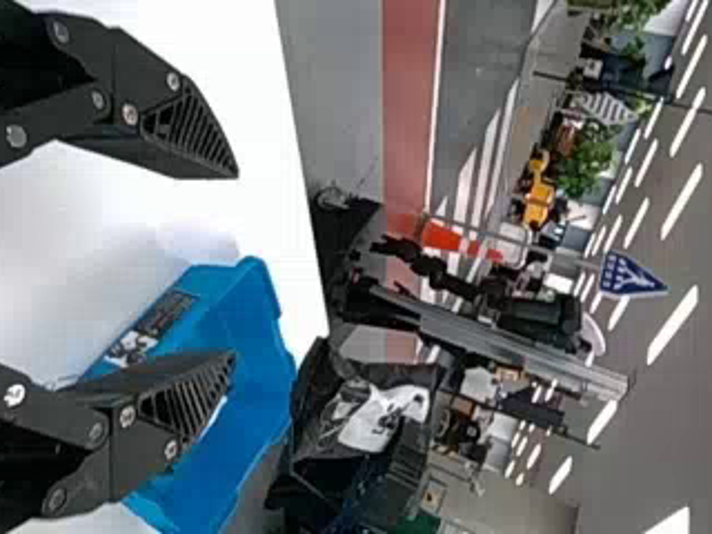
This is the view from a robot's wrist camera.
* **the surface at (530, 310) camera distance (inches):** 73.6
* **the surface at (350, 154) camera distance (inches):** 99.4
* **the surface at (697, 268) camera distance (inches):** 200.6
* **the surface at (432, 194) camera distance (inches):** 168.9
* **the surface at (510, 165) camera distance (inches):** 313.5
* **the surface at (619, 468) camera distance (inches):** 213.9
